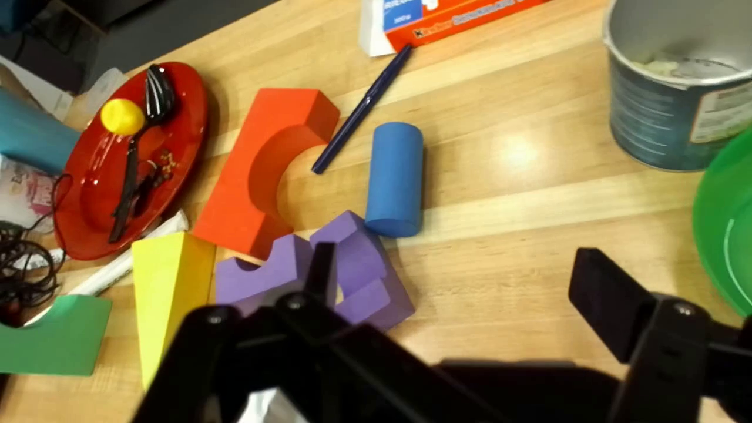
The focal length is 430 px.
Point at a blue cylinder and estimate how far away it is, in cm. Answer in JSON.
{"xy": [395, 176], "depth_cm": 29.5}
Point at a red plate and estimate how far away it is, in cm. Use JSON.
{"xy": [87, 217], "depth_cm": 52.8}
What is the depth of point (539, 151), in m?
0.293
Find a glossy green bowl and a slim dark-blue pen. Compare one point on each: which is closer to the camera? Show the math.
Glossy green bowl: pixel (728, 217), depth ≈ 22.4 cm
Slim dark-blue pen: pixel (363, 109), depth ≈ 37.4 cm
Depths: 22.4 < 37.4
Closer to the camera: glossy green bowl
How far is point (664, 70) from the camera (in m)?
0.250
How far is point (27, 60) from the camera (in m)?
2.999
